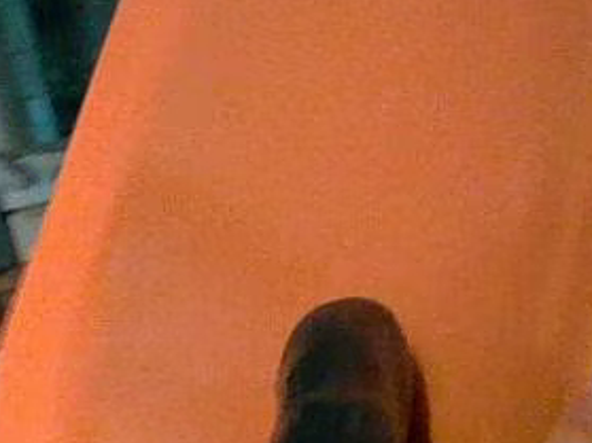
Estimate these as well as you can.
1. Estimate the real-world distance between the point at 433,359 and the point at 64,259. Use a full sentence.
The point at 64,259 lies at a distance from the point at 433,359 of about 18.9 cm.
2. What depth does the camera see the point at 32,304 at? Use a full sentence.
The distance from the camera to the point at 32,304 is 26.5 cm.
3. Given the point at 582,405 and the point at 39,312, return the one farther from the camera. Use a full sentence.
Of the point at 582,405 and the point at 39,312, the one with the larger depth is the point at 39,312.
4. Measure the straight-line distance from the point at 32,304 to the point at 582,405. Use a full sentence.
The Euclidean distance from the point at 32,304 to the point at 582,405 measures 22.7 cm.
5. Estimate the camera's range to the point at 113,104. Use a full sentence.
The depth of the point at 113,104 is 26.3 cm.
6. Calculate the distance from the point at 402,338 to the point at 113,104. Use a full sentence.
The actual distance between the point at 402,338 and the point at 113,104 is close to 18.6 cm.
